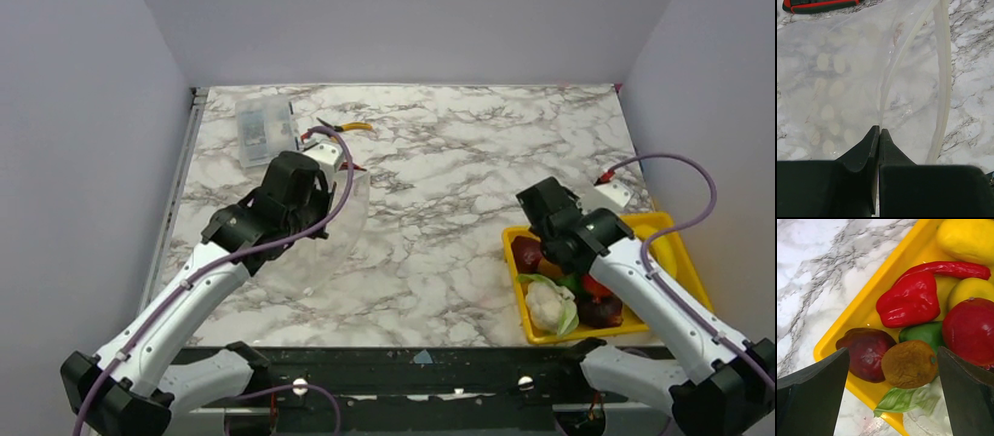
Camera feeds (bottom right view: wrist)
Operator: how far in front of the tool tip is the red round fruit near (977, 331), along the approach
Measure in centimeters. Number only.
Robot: 2.5
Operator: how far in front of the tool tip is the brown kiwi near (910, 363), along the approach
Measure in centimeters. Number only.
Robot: 0.6
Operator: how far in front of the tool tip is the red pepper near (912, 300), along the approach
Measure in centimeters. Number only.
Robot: 9.2
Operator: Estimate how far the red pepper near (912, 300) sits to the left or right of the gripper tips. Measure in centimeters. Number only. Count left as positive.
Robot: -2.3
